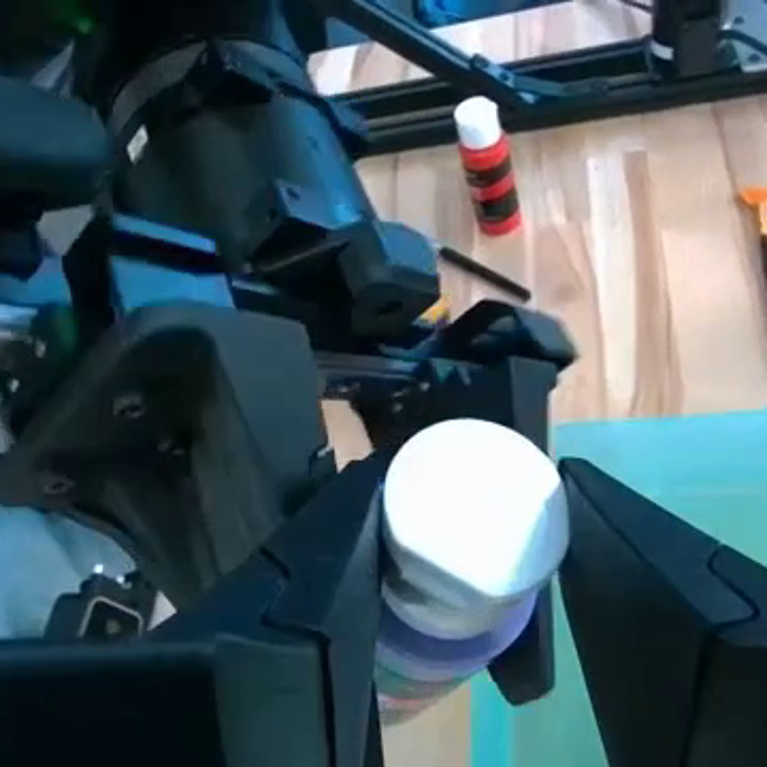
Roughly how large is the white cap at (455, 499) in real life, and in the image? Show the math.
Actual size ≈ 2.7 cm
Opposite edges: (403, 446), (541, 585)
Apparent size = √((541 − 403)² + (585 − 446)²) = 196 px
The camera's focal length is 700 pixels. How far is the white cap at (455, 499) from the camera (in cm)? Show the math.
Distance = focal length × actual size ÷ apparent size = 700 × 2.7 ÷ 196 = 9.6 cm
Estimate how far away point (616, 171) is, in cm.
52.5
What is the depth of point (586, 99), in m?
0.552
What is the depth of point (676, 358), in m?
0.422
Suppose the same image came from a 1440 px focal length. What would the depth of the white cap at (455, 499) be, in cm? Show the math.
Distance = focal length × actual size ÷ apparent size = 1440 × 2.7 ÷ 196 = 19.8 cm
